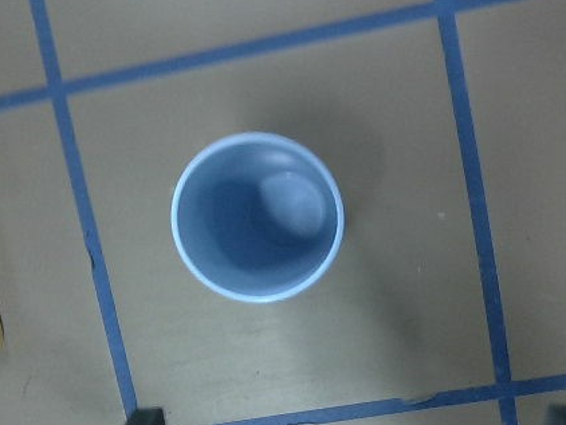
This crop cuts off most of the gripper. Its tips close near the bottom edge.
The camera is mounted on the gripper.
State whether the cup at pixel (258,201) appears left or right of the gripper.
Looks like left.

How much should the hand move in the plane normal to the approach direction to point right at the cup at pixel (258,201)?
You'd move 48mm to the left and 32mm up.

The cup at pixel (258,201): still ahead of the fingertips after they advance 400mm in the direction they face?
no

